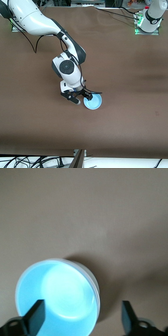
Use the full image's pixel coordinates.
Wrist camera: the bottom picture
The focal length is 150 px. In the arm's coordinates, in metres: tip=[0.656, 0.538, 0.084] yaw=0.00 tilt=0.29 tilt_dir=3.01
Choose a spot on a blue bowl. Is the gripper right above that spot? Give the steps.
Blue bowl: pixel (62, 303)
Where the gripper would land: (98, 288)
Offset right in the image ≈ -0.066 m
Offset up in the image ≈ -0.035 m
Image right, in the arm's axes = (cos(yaw), sin(yaw)) = (cos(0.00), sin(0.00)) = (1.000, 0.000)
Image up, in the arm's axes = (-sin(yaw), cos(yaw)) = (0.000, 1.000)
Move = offset right * image right + offset up * image up = -0.066 * (1.000, 0.000) + (-0.035) * (0.000, 1.000) = (-0.066, -0.035) m
Goal = tip + move = (0.656, 0.538) + (-0.066, -0.035) = (0.590, 0.503) m
Length of the move = sqrt((-0.066)^2 + (-0.035)^2) = 0.075 m
Lined up (within 0.02 m)? 0.075 >= 0.02, so no
